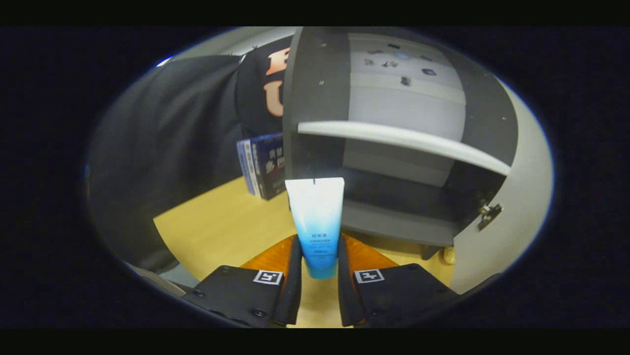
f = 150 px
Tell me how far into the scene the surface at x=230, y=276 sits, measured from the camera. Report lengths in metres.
0.064

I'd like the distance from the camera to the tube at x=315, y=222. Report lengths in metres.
0.114

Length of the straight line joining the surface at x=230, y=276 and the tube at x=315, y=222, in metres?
0.076

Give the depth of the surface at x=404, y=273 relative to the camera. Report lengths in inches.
2.4

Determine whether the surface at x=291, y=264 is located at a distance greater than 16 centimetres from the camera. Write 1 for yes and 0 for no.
0

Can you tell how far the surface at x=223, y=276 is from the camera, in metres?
0.063

